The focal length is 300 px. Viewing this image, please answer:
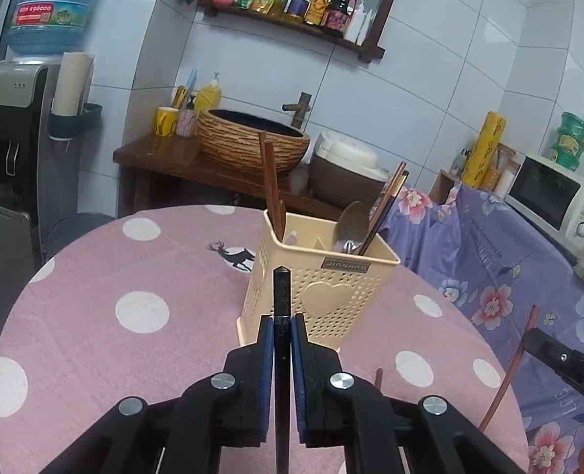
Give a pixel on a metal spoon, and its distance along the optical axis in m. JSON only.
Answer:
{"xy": [353, 224], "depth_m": 0.330}

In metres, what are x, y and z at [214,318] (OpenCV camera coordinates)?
(-0.097, 0.101, 0.354)

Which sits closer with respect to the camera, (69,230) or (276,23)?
(69,230)

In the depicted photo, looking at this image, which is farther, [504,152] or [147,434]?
[504,152]

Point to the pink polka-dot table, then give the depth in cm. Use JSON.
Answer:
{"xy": [95, 310], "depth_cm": 29.0}

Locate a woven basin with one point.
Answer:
(253,140)

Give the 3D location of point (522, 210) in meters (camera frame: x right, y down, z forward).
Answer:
(0.863, -0.106, 0.873)

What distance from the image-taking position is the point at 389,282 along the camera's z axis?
1.907 ft

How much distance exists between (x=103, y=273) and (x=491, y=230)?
1129 millimetres

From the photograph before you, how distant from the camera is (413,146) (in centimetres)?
125.9

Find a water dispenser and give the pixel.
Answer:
(13, 153)

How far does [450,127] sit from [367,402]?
4.829 ft

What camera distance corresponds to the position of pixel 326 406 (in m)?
0.072

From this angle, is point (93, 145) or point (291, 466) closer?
point (291, 466)

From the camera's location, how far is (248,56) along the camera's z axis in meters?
1.044

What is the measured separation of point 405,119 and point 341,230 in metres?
1.101

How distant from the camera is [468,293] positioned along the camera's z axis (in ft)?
2.994

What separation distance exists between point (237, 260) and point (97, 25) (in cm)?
86.5

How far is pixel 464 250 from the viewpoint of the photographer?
3.296ft

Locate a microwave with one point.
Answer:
(560, 198)

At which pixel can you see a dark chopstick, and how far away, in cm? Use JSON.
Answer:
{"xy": [281, 291], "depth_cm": 12.5}

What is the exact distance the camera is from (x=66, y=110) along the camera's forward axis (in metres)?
0.540

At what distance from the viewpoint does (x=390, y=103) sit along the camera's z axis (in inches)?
45.70
